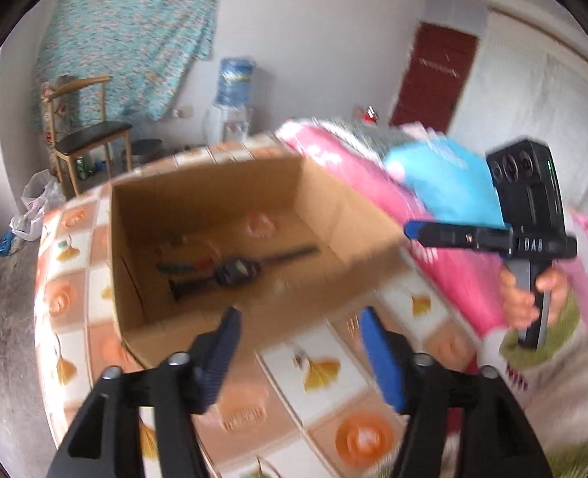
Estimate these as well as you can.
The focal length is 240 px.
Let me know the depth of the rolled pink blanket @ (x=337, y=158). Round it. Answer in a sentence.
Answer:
The rolled pink blanket @ (x=337, y=158) sits about 61 centimetres away.
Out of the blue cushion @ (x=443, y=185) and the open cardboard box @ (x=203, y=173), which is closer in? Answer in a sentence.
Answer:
The open cardboard box is nearer.
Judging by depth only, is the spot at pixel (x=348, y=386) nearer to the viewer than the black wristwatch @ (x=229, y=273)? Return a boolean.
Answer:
True
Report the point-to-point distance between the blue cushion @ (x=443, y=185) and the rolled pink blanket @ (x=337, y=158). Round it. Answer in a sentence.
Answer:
I'd say 28 centimetres.
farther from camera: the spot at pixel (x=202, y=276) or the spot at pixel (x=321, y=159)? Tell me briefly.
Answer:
Farther: the spot at pixel (x=321, y=159)
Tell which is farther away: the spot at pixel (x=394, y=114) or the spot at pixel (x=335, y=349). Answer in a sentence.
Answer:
That's the spot at pixel (x=394, y=114).
